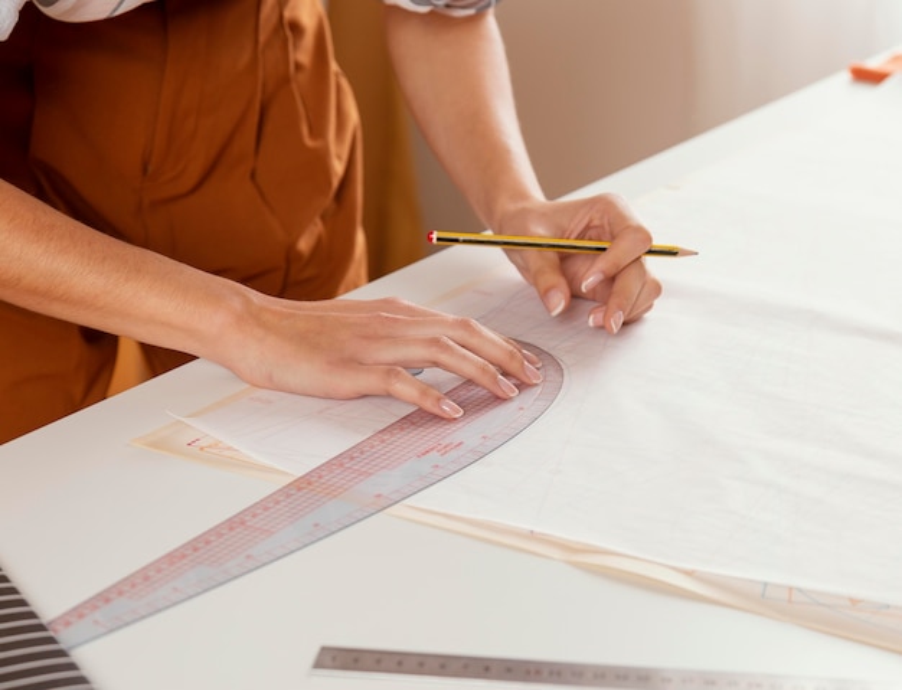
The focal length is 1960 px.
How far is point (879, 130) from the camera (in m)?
1.55
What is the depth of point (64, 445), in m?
1.11
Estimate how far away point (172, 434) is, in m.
1.12
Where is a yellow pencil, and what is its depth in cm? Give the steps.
Position in the image: (545, 242)
Edge pixels: (427, 236), (695, 251)
Size in pixels = √((695 − 427)² + (251 − 236)²) = 268 px
Actual size ≈ 17.2 cm
Depth = focal length × actual size / size in pixels = 1960 × 17.2 / 268 = 125.8 cm
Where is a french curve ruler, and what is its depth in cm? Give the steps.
Position in the image: (317, 504)
Edge pixels: (58, 638), (559, 379)
Size in pixels = √((559 − 58)² + (638 − 379)²) = 564 px
Actual size ≈ 30.3 cm
Depth = focal length × actual size / size in pixels = 1960 × 30.3 / 564 = 105.3 cm
